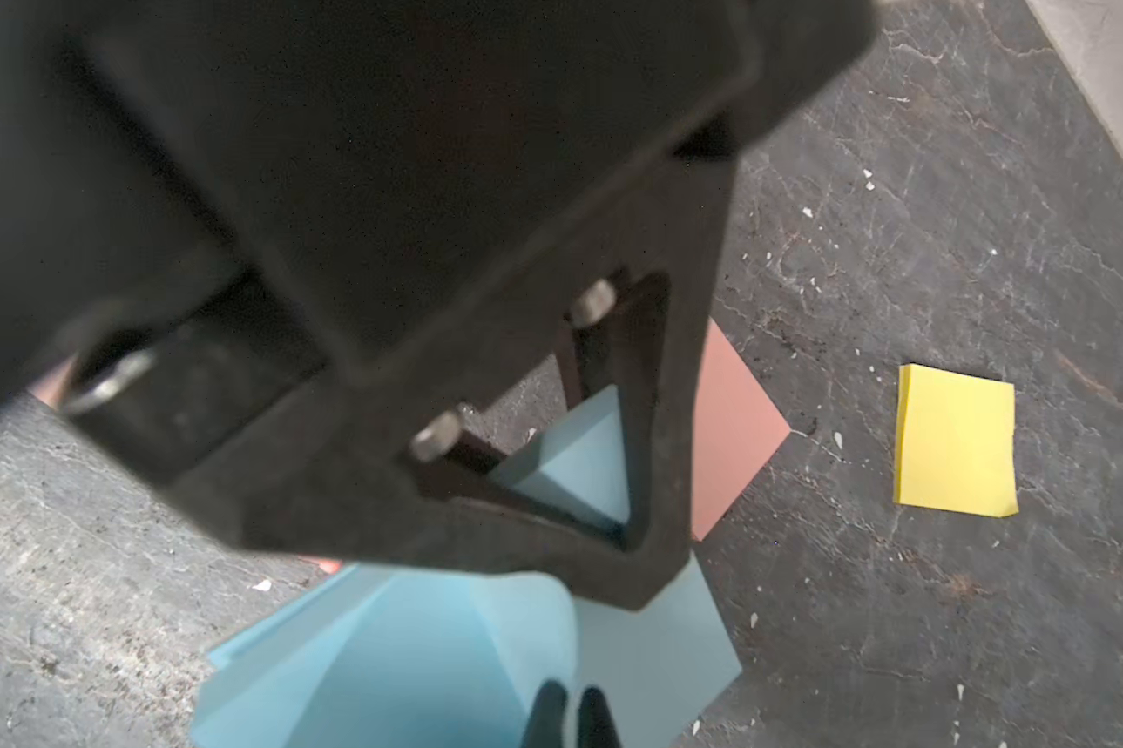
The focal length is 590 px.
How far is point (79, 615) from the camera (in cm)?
21.2
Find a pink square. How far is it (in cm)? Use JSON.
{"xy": [742, 430], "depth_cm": 29.8}
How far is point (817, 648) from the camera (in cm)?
31.9
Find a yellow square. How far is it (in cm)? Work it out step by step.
Location: (951, 408)
Endpoints: (954, 510), (963, 376)
Span in the image = √((963 − 954)² + (510 − 376)²) = 134 px
Physical span ≈ 7.6 cm
Depth = focal length × physical span ÷ span in the image = 590 × 7.6 ÷ 134 = 33.5 cm
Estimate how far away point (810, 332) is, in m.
0.333
